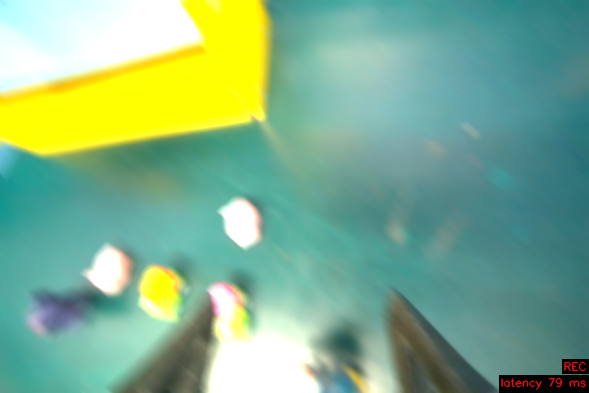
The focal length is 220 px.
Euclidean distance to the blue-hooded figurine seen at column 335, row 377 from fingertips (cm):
14
